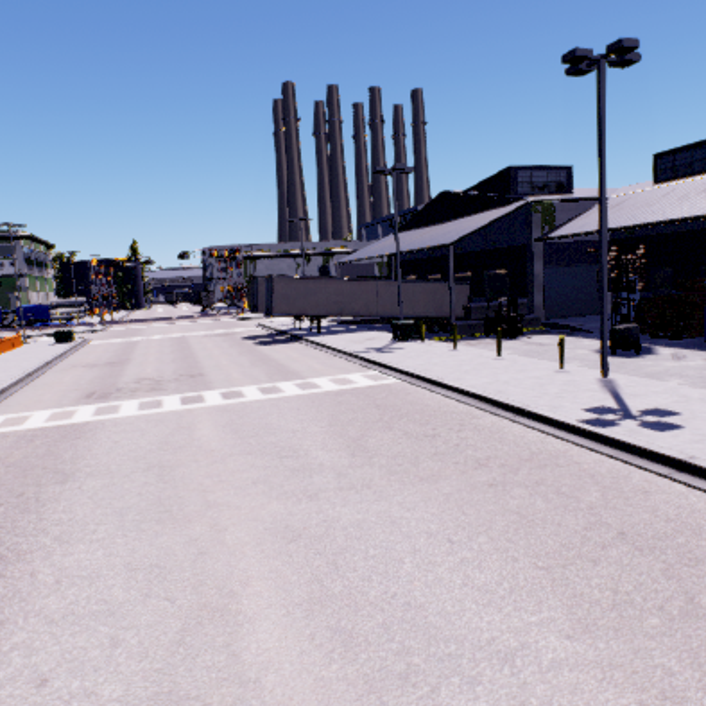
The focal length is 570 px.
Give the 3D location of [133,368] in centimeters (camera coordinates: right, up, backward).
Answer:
(-1158, -82, -3062)

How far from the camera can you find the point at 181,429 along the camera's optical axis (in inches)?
644

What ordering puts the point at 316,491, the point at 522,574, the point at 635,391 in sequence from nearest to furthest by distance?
1. the point at 522,574
2. the point at 316,491
3. the point at 635,391

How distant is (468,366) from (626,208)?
56.4ft

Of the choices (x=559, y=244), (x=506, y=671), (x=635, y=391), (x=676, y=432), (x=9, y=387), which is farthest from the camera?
(x=559, y=244)

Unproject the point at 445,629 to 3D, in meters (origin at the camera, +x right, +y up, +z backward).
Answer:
(1.02, -3.04, -6.28)

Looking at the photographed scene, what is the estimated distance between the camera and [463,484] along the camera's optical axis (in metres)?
10.6

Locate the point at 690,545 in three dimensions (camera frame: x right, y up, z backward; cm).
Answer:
(461, -263, -771)

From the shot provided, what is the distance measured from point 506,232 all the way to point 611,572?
34.3 m

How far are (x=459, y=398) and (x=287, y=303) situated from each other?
79.2ft

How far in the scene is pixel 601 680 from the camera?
534cm

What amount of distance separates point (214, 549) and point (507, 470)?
5.72 metres

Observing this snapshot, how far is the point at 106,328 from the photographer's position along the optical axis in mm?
67985

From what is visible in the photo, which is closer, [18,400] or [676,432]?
[676,432]

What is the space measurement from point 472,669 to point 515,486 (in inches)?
198

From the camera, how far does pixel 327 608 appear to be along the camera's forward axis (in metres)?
6.88

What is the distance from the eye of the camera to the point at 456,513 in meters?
9.31

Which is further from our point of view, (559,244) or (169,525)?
(559,244)

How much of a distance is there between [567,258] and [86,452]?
104 ft

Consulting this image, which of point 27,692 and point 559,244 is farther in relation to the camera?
point 559,244

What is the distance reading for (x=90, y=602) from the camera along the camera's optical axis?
24.3 feet

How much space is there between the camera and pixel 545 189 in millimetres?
39610

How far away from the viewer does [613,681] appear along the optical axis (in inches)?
209
